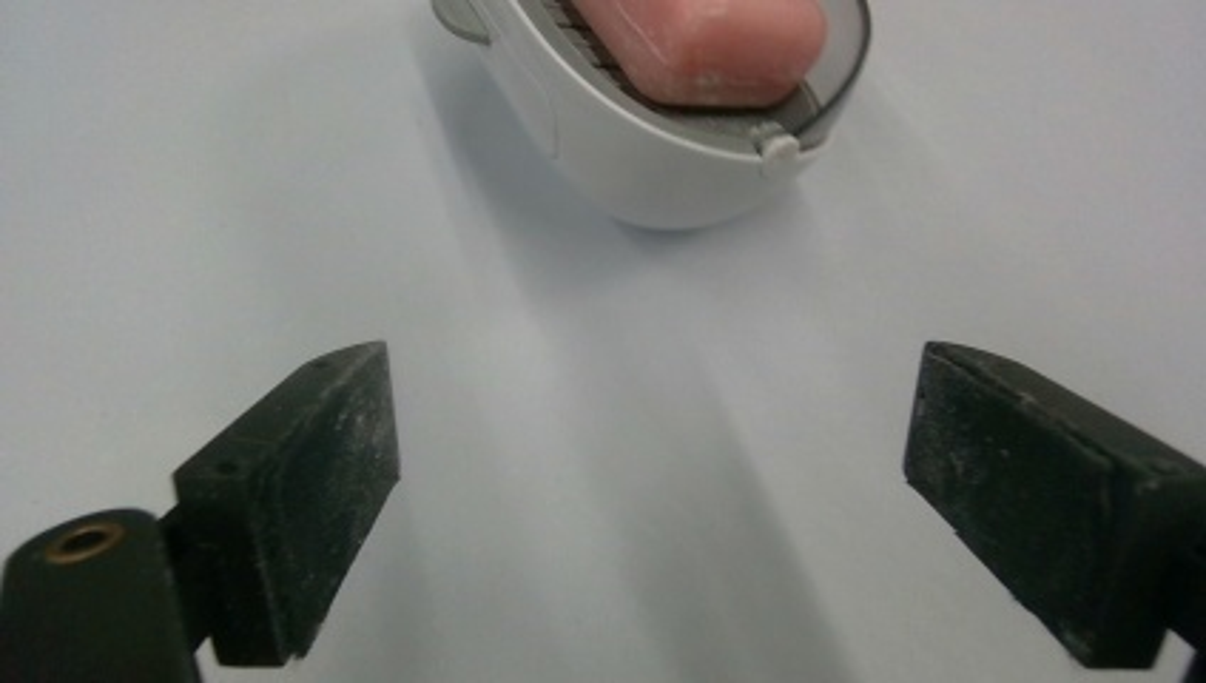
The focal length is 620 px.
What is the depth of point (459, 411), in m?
0.16
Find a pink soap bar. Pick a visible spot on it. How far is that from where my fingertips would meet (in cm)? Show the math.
Where the fingertips would meet: at (650, 377), depth ≈ 11.2 cm
Pink soap bar: at (709, 52), depth ≈ 13.5 cm
Ahead = object depth − fingertip depth = 13.5 − 11.2 = 2.3 cm
Right of the fingertips ≈ 1.5 cm
Down from the fingertips ≈ -6.9 cm
Straight-line distance = √(ahead² + right² + down²) = √(2.3² + 1.5² + (-6.9)²) = 7.4 cm
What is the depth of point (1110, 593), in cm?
6.4
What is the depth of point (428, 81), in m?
0.21
